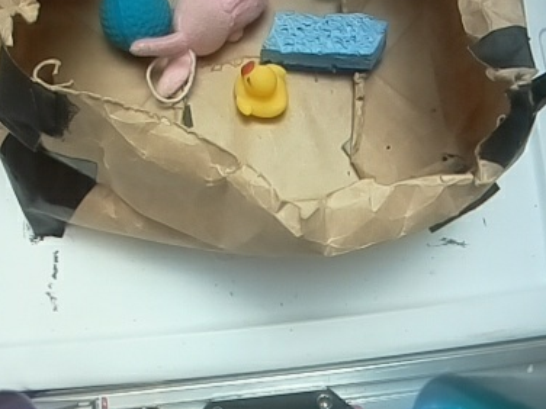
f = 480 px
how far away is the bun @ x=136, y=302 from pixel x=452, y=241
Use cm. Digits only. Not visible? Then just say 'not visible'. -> not visible
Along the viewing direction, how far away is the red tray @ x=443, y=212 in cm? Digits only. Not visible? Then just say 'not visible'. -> not visible
